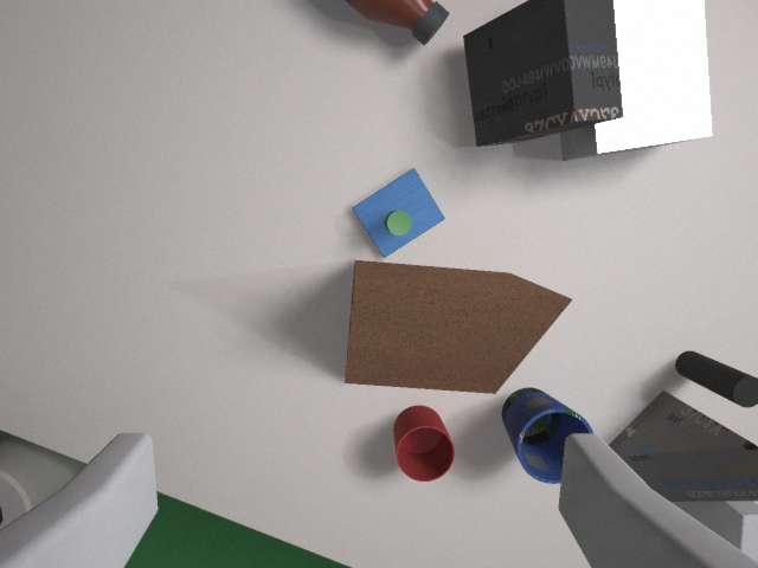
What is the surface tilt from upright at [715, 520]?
Around 0°.
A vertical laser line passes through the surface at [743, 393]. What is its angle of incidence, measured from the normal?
Around 0°.
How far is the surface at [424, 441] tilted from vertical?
Around 90°.
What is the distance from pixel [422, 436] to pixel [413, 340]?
Around 13.4 centimeters.
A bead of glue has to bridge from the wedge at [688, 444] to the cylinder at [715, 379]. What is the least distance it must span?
Around 2.1 centimeters.
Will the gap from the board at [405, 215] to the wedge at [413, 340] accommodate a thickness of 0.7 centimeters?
Nope.
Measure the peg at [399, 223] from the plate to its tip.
Around 4.0 centimeters.
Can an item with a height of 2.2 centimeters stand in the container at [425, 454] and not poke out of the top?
Yep.
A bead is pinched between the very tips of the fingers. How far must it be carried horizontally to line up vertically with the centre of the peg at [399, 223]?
Around 6.3 centimeters.
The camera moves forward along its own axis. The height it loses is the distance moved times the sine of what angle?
Around 82°.
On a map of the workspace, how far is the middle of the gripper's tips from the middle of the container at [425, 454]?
Around 14.8 centimeters.
